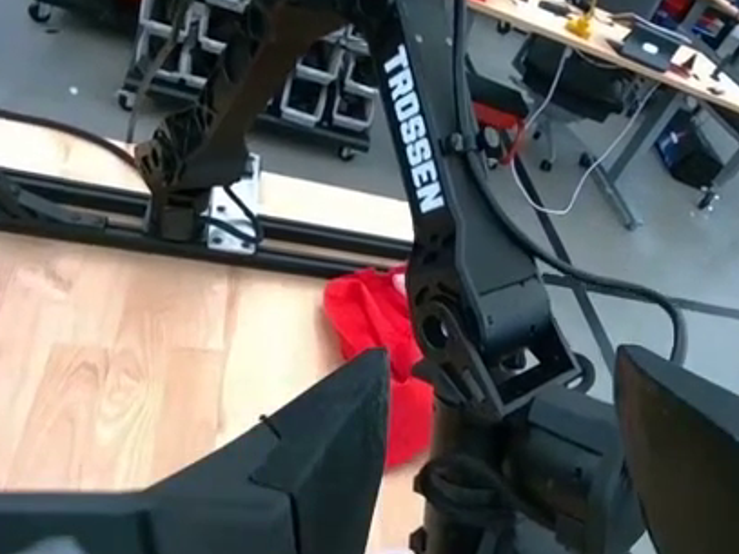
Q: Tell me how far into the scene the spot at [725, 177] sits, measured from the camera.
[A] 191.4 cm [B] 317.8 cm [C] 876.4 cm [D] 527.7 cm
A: B
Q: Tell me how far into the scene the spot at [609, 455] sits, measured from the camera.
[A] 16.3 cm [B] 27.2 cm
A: B
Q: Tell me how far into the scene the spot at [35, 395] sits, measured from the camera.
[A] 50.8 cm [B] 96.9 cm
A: A
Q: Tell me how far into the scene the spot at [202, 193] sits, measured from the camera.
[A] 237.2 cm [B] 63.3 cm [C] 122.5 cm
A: B
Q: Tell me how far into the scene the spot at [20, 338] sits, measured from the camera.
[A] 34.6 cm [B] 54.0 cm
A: B
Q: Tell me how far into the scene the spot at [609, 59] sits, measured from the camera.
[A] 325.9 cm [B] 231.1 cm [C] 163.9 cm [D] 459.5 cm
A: B
